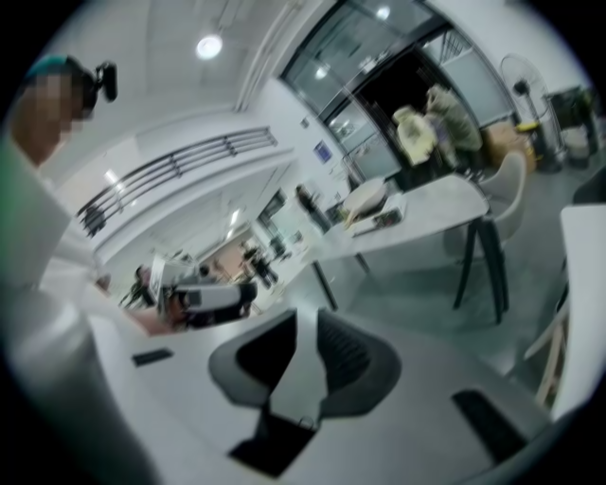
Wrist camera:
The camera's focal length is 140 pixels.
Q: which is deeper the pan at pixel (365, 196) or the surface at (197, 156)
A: surface at (197, 156)
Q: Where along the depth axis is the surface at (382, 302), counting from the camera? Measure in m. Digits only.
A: 1.19
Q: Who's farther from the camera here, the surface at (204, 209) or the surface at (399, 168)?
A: surface at (204, 209)
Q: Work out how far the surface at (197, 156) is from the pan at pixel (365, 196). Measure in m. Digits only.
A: 3.34
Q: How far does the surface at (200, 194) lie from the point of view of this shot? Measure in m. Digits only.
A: 2.23
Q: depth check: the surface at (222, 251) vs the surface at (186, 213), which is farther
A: surface at (222, 251)
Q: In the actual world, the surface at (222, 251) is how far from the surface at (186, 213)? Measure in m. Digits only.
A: 1.88
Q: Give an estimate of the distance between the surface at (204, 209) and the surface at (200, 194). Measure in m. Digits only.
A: 0.93
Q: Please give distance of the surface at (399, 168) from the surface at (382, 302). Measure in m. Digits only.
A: 2.54
